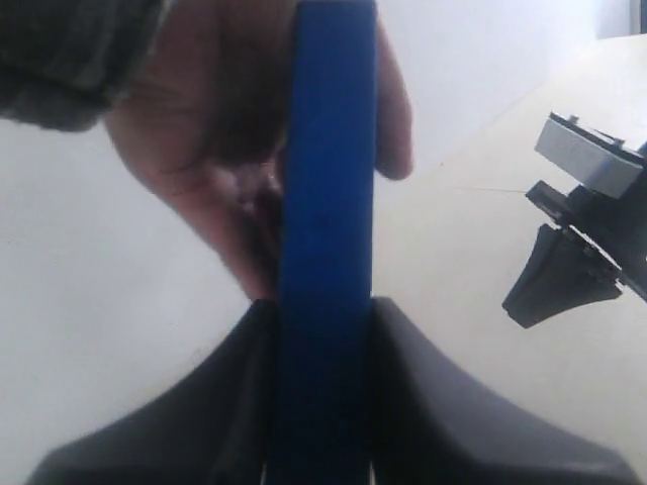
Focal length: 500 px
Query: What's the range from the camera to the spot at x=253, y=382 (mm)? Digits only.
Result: 80
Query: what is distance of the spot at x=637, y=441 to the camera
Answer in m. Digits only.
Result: 0.44
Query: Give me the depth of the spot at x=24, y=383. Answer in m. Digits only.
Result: 0.54
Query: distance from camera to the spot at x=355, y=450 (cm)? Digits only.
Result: 7
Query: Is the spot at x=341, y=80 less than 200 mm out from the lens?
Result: yes
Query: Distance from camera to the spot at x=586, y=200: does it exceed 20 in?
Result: no
